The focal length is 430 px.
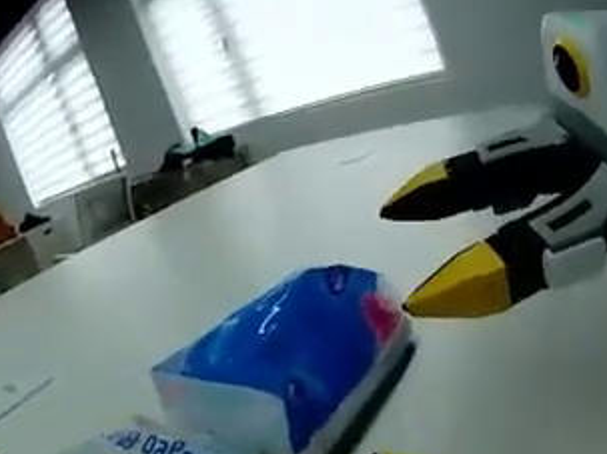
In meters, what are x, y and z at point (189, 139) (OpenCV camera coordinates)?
(-0.826, -0.664, 3.038)

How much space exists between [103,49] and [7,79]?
5.978ft

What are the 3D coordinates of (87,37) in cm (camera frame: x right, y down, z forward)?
(-175.9, -171.6, 308.6)

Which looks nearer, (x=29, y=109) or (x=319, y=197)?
(x=319, y=197)

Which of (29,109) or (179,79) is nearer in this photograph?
(179,79)

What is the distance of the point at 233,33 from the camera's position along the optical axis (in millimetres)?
2599

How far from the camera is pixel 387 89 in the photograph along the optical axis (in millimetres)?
2299

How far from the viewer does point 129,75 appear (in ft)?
9.997

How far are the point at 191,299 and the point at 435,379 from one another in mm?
309

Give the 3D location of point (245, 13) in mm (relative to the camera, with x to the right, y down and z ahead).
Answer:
(-301, -1398, 2510)

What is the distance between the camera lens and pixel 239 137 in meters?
2.850

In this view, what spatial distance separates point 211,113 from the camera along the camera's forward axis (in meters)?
2.901

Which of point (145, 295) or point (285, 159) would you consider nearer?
point (145, 295)

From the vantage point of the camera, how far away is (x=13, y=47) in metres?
3.577

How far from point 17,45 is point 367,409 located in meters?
4.987

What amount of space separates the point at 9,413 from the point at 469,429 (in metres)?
0.368

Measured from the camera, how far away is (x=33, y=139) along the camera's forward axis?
3.880 meters

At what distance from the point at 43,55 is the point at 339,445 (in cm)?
451.4

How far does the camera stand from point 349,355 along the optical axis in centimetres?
21.9

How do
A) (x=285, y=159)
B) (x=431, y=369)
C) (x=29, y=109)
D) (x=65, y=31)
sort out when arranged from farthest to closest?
(x=29, y=109) > (x=65, y=31) > (x=285, y=159) > (x=431, y=369)

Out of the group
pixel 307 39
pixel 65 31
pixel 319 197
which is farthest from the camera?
pixel 65 31

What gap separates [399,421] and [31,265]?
335.7 centimetres

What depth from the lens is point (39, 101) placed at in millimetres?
3655
